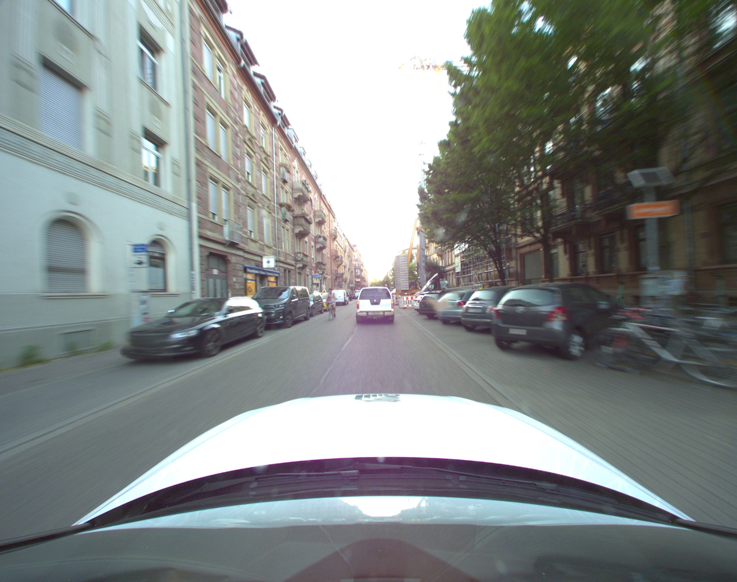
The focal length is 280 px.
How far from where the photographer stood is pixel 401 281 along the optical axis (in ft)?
106

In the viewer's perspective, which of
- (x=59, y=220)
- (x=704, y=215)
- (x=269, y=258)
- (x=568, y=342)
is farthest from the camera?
(x=269, y=258)

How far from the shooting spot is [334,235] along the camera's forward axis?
48529 millimetres

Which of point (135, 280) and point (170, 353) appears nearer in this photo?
point (170, 353)

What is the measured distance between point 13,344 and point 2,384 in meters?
1.59

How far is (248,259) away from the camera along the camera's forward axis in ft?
56.3

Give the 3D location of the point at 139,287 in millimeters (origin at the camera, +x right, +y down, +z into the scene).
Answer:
(-7827, -57, 9215)

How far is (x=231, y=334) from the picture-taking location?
7.60m

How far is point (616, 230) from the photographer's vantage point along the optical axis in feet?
44.5

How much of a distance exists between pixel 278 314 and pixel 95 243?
5.86 meters

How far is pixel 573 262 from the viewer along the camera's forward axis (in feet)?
55.3

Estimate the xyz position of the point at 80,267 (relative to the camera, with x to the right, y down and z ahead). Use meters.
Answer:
(-8.18, -0.61, 7.68)

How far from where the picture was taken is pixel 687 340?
386cm

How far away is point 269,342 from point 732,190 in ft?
52.1

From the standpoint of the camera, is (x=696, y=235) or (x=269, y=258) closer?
(x=696, y=235)

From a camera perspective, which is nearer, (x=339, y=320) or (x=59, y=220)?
(x=59, y=220)

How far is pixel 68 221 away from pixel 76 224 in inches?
7.6

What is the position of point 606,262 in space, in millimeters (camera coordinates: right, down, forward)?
(12493, -1429, 14829)

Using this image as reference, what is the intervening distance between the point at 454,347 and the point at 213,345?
5.96 metres

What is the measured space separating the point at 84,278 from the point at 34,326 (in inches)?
74.0

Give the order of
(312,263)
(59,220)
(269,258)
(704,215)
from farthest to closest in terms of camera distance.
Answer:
(312,263), (269,258), (704,215), (59,220)

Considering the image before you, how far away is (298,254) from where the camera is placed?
28175 mm

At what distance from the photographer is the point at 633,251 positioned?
12852 millimetres
